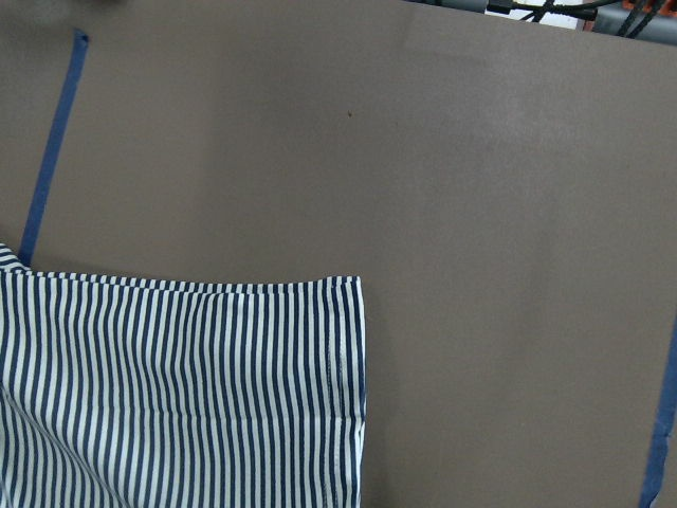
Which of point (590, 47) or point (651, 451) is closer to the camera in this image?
point (651, 451)

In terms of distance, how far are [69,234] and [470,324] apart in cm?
25.9

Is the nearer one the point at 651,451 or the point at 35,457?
the point at 651,451

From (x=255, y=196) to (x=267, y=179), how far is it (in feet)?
0.043

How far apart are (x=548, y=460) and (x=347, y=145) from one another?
0.724 ft

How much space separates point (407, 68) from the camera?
307 millimetres

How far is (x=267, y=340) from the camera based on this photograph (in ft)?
0.963

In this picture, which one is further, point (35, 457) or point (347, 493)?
point (35, 457)

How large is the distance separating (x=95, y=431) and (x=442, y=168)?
0.865ft

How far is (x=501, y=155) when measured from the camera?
0.977 ft

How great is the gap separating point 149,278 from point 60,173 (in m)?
0.092

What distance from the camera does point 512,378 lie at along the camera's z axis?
28.6 centimetres

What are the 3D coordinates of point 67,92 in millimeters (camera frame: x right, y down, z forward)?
(-180, -106, 323)

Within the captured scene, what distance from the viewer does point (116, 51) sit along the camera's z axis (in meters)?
0.322

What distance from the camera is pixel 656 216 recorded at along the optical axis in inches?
11.29

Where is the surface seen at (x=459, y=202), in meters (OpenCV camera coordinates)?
(0.073, -0.030, 0.298)

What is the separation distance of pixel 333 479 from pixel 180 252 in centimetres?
16.6

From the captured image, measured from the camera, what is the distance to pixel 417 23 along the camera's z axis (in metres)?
0.309

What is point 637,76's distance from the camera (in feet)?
0.966

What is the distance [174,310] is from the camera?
0.992 feet

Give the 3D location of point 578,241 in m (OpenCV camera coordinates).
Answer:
(0.141, -0.006, 0.290)
